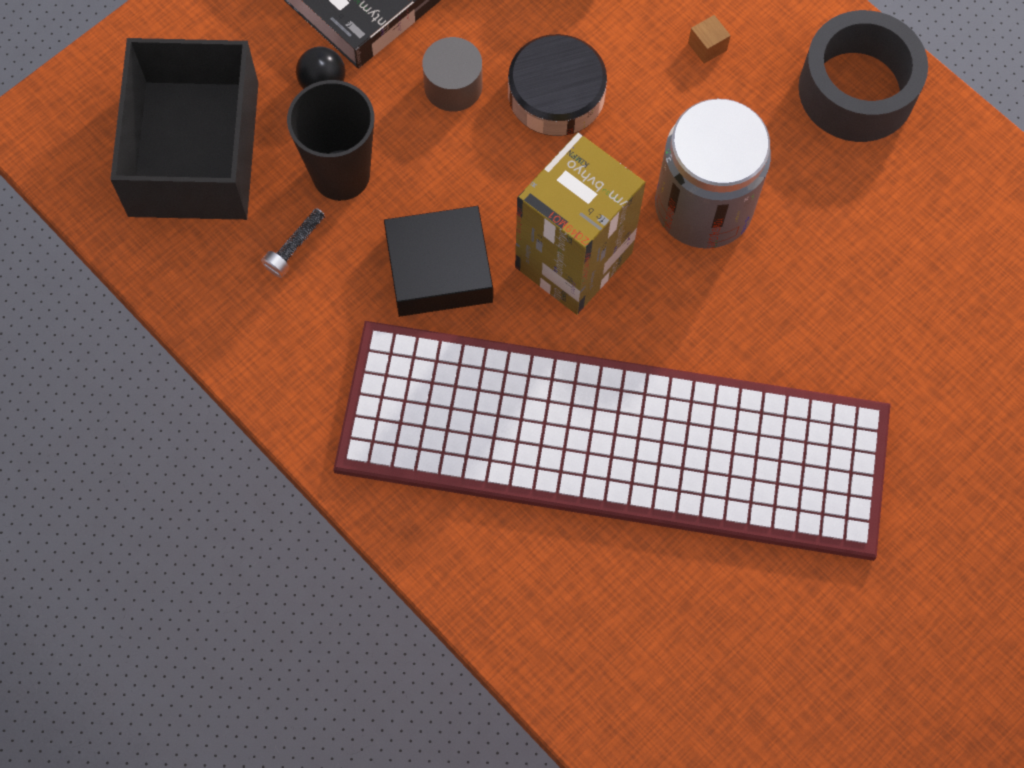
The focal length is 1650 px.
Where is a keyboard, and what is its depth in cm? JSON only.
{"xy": [616, 440], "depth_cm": 131.8}
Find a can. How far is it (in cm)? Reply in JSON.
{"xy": [557, 84], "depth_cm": 140.8}
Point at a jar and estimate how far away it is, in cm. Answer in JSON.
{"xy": [712, 173], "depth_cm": 128.9}
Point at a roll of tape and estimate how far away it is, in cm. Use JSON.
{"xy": [874, 43], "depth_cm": 144.3}
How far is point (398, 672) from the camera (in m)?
2.066
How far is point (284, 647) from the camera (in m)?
2.075
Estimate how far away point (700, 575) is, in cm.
129.8
